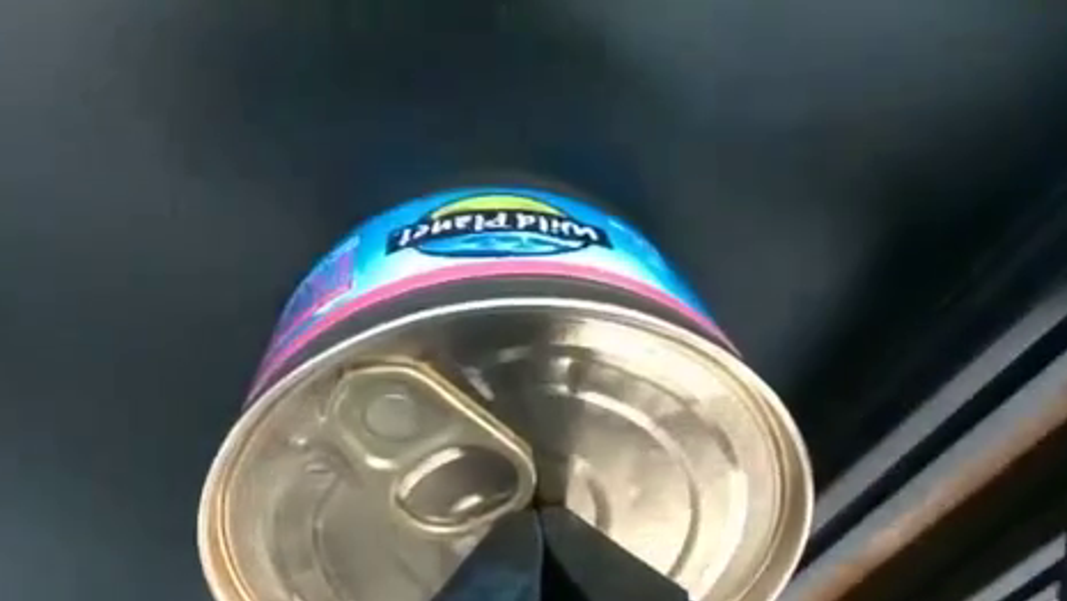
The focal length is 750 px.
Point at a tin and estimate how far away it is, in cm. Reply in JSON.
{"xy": [501, 372], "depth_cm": 9.7}
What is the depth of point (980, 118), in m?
0.116
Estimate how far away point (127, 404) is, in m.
0.145
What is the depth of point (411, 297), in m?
0.095
